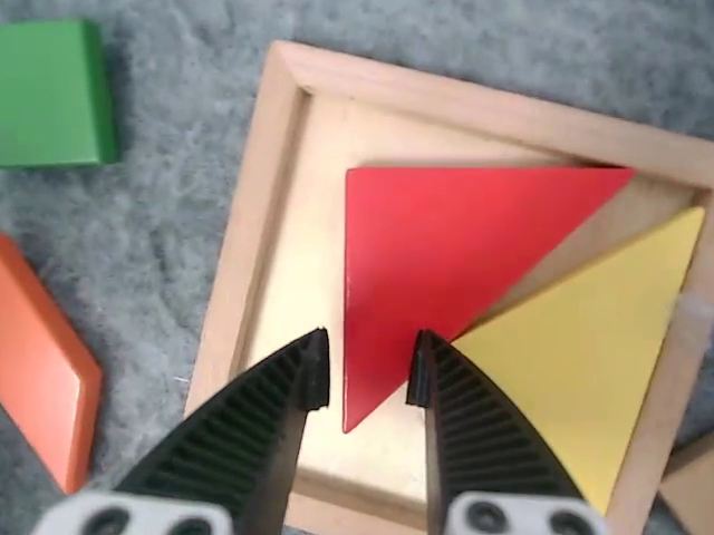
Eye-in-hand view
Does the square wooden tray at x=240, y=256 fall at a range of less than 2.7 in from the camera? No
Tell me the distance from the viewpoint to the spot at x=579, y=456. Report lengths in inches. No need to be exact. The z-distance from the camera to the spot at x=579, y=456 is 5 in.
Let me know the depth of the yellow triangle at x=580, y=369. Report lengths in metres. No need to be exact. In this image, the depth of the yellow triangle at x=580, y=369 is roughly 0.13 m.
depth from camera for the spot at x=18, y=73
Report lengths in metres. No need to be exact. The spot at x=18, y=73 has a depth from the camera of 0.13 m.
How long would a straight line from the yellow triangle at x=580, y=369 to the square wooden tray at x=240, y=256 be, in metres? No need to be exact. The yellow triangle at x=580, y=369 and the square wooden tray at x=240, y=256 are 0.09 m apart.
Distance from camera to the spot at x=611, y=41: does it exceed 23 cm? No
